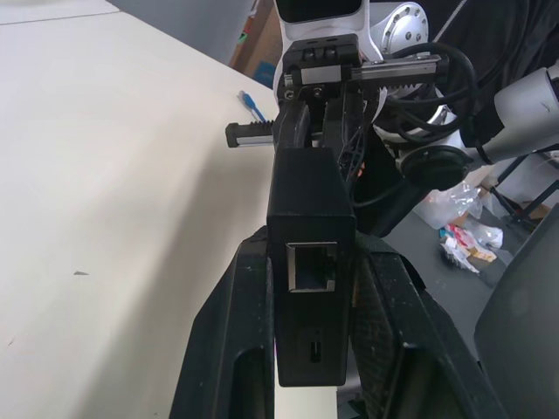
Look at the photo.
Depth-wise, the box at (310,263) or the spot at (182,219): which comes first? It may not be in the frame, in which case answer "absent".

The box at (310,263).

